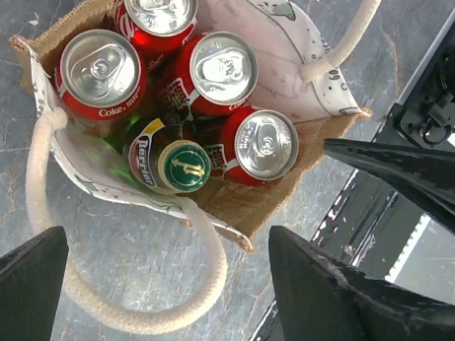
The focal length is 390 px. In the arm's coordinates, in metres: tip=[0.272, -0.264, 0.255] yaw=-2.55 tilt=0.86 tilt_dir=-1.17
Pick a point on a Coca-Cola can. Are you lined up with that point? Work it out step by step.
Coca-Cola can: at (101, 72)
Spot straight below the gripper: (134, 208)
Error right in the picture ≈ -0.018 m
Error up in the picture ≈ 0.089 m
Picture right, in the arm's axes = (cos(yaw), sin(yaw)) = (cos(-2.55), sin(-2.55)) = (-0.830, -0.558)
Picture up, in the arm's axes = (-sin(yaw), cos(yaw)) = (0.558, -0.830)
Move = error right × picture right + error up × picture up = -0.018 × (-0.830, -0.558) + 0.089 × (0.558, -0.830) = (0.065, -0.064) m
New position = tip + move = (0.272, -0.264) + (0.065, -0.064) = (0.337, -0.328) m
Distance to move = √(0.065² + (-0.064)²) = 0.091 m
Lined up (within 0.02 m)? 0.091 ≥ 0.02, so no
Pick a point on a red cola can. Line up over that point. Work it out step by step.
Red cola can: at (156, 6)
Spot straight below the gripper: (134, 208)
Error right in the picture ≈ 0.020 m
Error up in the picture ≈ 0.137 m
Picture right, in the arm's axes = (cos(yaw), sin(yaw)) = (cos(-2.55), sin(-2.55)) = (-0.830, -0.558)
Picture up, in the arm's axes = (-sin(yaw), cos(yaw)) = (0.558, -0.830)
Move = error right × picture right + error up × picture up = 0.020 × (-0.830, -0.558) + 0.137 × (0.558, -0.830) = (0.060, -0.125) m
New position = tip + move = (0.272, -0.264) + (0.060, -0.125) = (0.332, -0.389) m
Distance to move = √(0.060² + (-0.125)²) = 0.139 m
Lined up before the move (within 0.02 m)? 0.139 ≥ 0.02, so no
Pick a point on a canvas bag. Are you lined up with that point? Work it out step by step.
Canvas bag: at (302, 85)
Spot straight below the gripper: (134, 208)
Error right in the picture ≈ 0.134 m
Error up in the picture ≈ 0.088 m
Picture right, in the arm's axes = (cos(yaw), sin(yaw)) = (cos(-2.55), sin(-2.55)) = (-0.830, -0.558)
Picture up, in the arm's axes = (-sin(yaw), cos(yaw)) = (0.558, -0.830)
Move = error right × picture right + error up × picture up = 0.134 × (-0.830, -0.558) + 0.088 × (0.558, -0.830) = (-0.062, -0.148) m
New position = tip + move = (0.272, -0.264) + (-0.062, -0.148) = (0.210, -0.412) m
Distance to move = √((-0.062)² + (-0.148)²) = 0.160 m
Lined up (within 0.02 m)? 0.160 ≥ 0.02, so no
